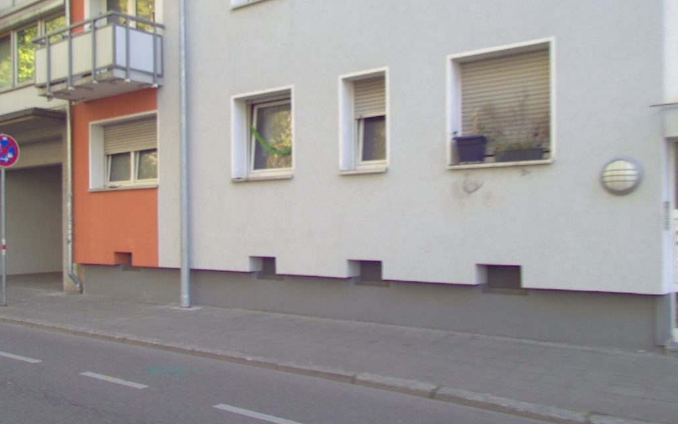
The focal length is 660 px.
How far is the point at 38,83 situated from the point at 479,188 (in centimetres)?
848

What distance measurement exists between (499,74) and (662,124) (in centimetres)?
198

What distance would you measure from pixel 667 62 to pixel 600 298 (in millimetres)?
2492

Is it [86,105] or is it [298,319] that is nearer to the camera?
[298,319]

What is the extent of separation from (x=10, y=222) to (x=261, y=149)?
10.4 metres

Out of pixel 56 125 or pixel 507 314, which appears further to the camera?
pixel 56 125

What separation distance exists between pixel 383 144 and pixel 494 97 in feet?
5.53

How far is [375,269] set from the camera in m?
9.44

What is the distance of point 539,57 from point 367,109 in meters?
2.39

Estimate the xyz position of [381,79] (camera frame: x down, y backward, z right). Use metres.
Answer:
(-1.79, -9.36, 0.58)

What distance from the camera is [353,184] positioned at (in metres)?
9.27

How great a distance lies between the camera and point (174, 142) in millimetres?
11375

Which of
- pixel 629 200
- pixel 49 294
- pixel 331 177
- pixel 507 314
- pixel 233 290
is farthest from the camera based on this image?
pixel 49 294

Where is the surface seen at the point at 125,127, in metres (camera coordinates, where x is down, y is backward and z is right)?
(-1.61, -12.68, -4.20)

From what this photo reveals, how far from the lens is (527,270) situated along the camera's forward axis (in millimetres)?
7902

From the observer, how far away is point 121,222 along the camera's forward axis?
12.3m

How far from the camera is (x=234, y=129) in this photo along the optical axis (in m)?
10.6

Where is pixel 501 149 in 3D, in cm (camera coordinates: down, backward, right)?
(-72, -818, 190)

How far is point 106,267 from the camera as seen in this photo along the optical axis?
12.8 meters

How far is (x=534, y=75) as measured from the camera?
8.19 m

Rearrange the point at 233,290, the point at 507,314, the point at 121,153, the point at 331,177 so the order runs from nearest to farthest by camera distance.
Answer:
the point at 507,314
the point at 331,177
the point at 233,290
the point at 121,153

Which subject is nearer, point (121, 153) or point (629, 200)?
point (629, 200)

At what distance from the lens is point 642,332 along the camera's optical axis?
24.2ft
